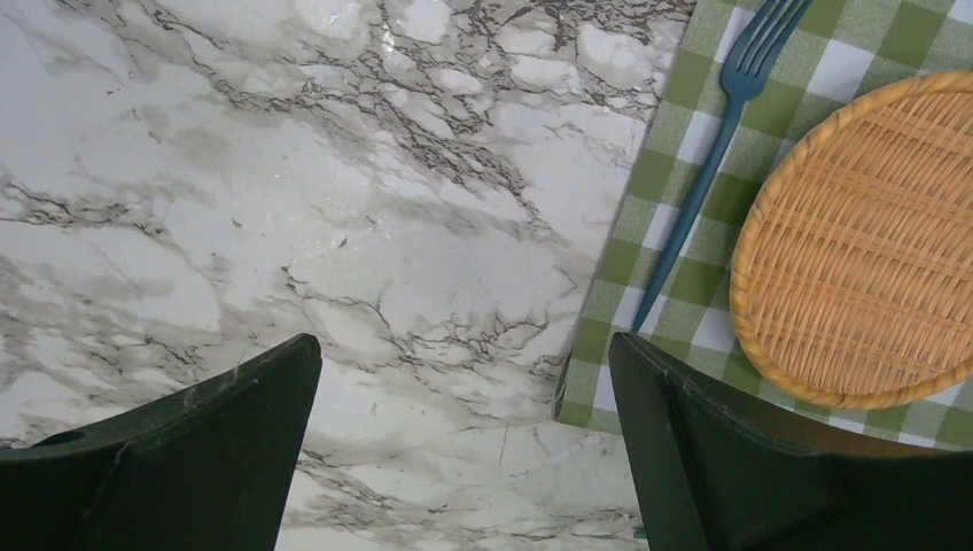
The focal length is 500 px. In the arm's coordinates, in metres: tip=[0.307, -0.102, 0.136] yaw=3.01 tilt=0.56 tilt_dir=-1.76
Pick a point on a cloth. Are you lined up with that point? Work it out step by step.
Cloth: at (654, 230)
Spot straight below the gripper: (465, 245)
Error right in the image ≈ 0.100 m
Error up in the image ≈ 0.008 m
Image right, in the arm's axes = (cos(yaw), sin(yaw)) = (cos(3.01), sin(3.01)) = (-0.991, 0.131)
Image up, in the arm's axes = (-sin(yaw), cos(yaw)) = (-0.131, -0.991)
Move = error right × image right + error up × image up = 0.100 × (-0.991, 0.131) + 0.008 × (-0.131, -0.991) = (-0.100, 0.005) m
New position = tip + move = (0.307, -0.102) + (-0.100, 0.005) = (0.207, -0.097) m
Length of the move = √((-0.100)² + 0.005²) = 0.100 m
Lined up (within 0.02 m)? 0.100 ≥ 0.02, so no
